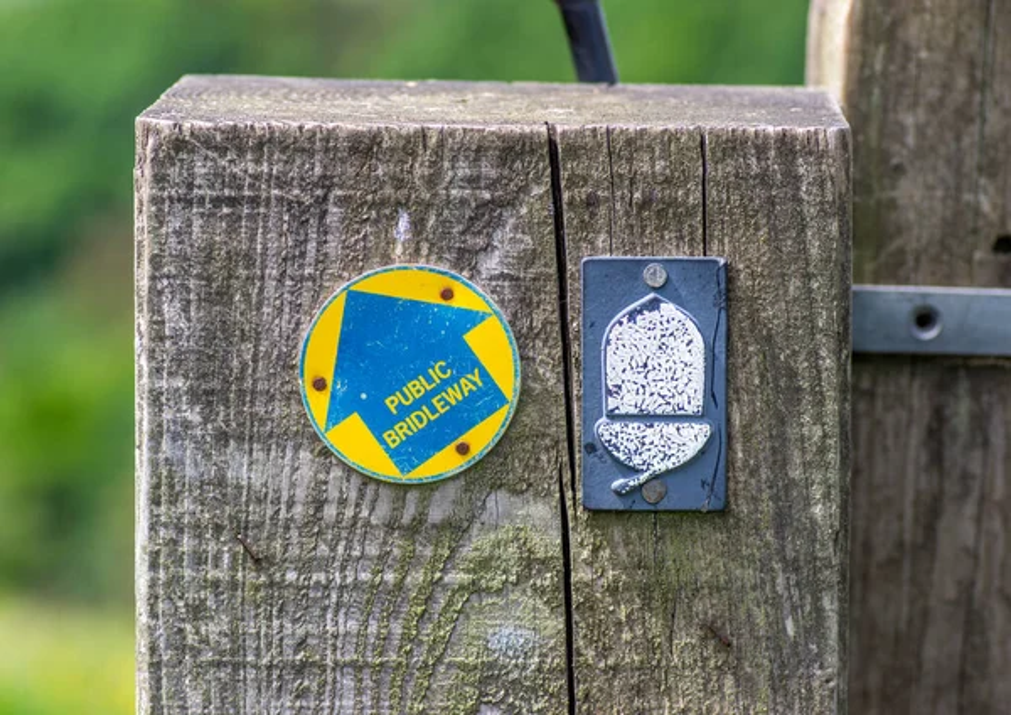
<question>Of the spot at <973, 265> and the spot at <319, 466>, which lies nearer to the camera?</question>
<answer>The spot at <319, 466>.</answer>
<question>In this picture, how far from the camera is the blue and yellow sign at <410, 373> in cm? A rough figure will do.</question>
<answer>65 cm.</answer>
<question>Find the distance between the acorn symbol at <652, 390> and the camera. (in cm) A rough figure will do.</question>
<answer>65 cm.</answer>
